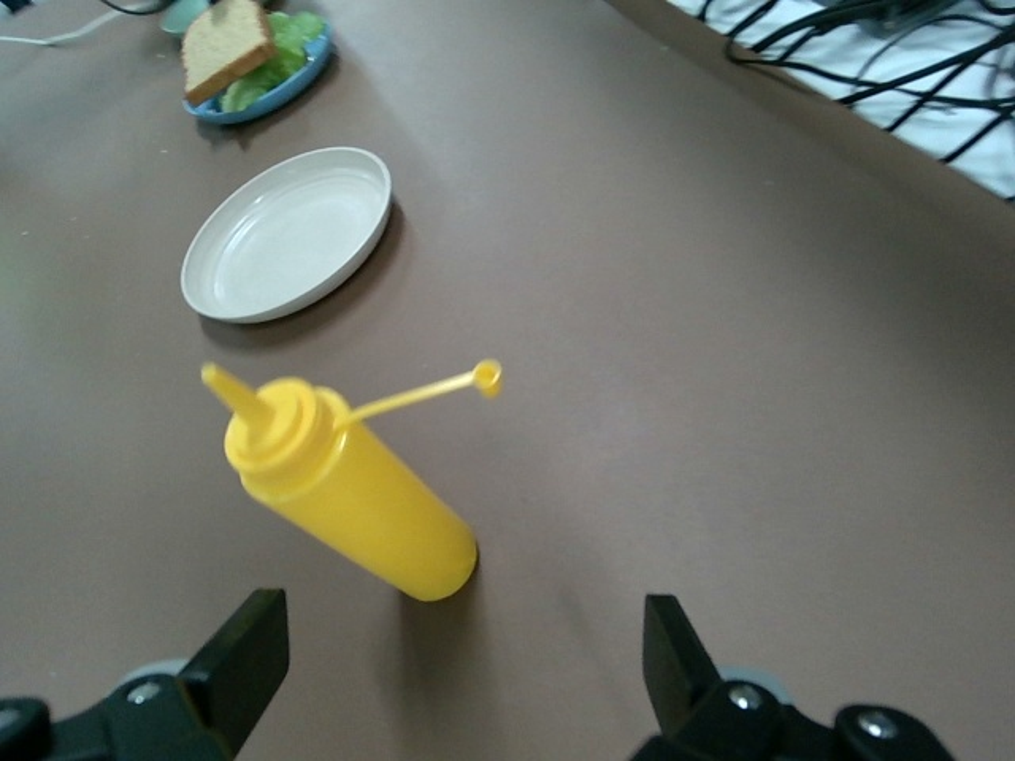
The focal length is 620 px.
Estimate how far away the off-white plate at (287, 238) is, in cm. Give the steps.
True span: about 19.7 cm
Opposite edges: (188, 304), (388, 171)
Span in the image = sqrt((388 - 188)^2 + (304 - 171)^2) = 240 px
Distance = focal length * true span / span in the image = 620 * 19.7 / 240 = 50.9 cm
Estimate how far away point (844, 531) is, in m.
0.279
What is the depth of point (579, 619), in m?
0.294
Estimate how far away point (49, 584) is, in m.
0.410
